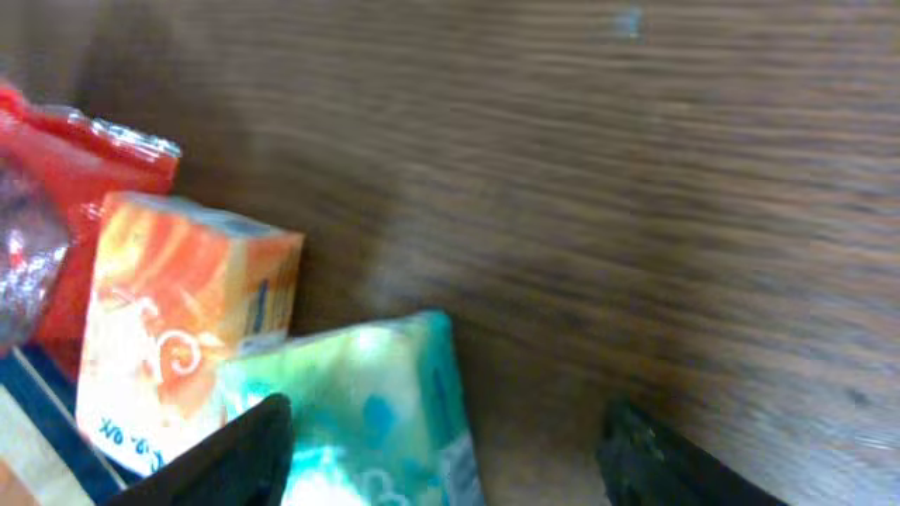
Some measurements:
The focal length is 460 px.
Suppose the orange packet seen at x=194, y=266 gets flicked horizontally so it crosses the whole picture before leaving. Does it go right or left?
Right

To centre the red snack packet seen at x=89, y=159 in view, should the wrist camera pan right or left?
Left

